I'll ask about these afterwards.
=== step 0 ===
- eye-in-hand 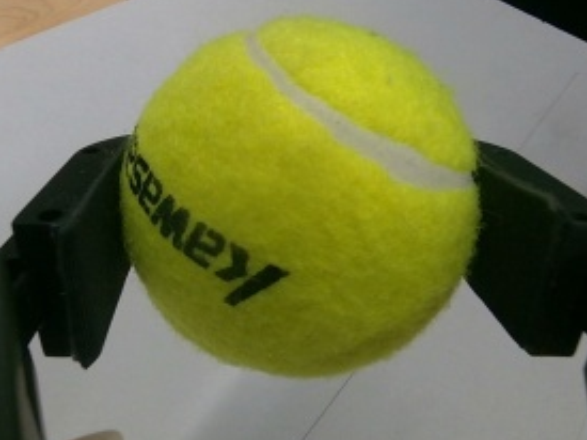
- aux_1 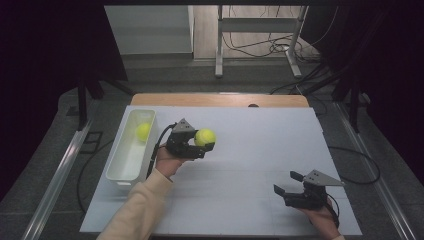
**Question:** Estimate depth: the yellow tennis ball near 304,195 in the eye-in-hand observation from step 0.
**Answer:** That's 7.0 centimeters.

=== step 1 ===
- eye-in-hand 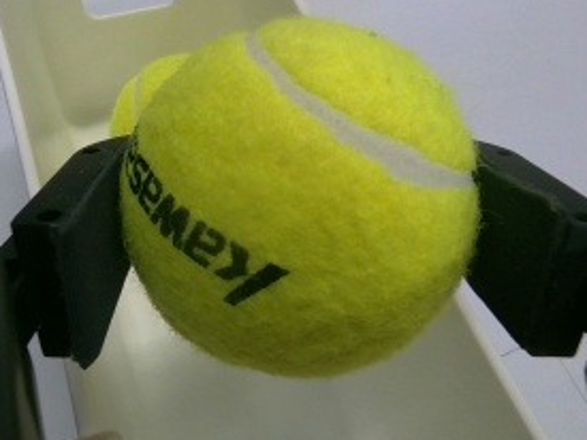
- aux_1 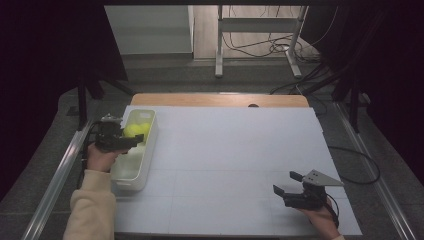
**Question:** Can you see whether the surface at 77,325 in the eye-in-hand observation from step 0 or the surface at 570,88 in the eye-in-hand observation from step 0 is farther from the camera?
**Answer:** My answer is the surface at 570,88 in the eye-in-hand observation from step 0.

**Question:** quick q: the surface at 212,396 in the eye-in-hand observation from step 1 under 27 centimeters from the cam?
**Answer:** Yes

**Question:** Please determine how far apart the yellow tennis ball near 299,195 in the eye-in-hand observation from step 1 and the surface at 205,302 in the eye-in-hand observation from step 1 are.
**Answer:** About 2.5 centimeters.

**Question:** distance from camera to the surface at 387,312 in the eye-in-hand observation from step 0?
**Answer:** Depth: 7.7 centimeters.

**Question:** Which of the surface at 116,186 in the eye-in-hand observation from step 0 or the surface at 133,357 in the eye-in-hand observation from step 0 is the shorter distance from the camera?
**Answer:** The surface at 116,186 in the eye-in-hand observation from step 0 sits closer.

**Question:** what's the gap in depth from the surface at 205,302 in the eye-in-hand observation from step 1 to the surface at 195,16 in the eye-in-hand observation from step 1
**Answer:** The surface at 195,16 in the eye-in-hand observation from step 1 is farther by 12.4 centimeters.

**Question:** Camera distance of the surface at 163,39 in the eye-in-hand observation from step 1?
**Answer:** The camera is 20.9 centimeters from the surface at 163,39 in the eye-in-hand observation from step 1.

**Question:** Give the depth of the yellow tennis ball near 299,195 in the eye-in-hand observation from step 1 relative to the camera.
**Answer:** It's roughly 7.0 centimeters from the lens.

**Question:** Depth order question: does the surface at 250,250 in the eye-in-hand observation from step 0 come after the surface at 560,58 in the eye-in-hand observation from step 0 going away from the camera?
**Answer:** No

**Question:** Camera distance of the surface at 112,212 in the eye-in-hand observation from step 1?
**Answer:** 9.0 centimeters from the camera.

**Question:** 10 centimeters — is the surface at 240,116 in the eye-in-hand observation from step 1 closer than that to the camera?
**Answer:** Yes

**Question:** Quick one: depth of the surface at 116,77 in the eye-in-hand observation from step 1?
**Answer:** About 21.2 centimeters from the camera.

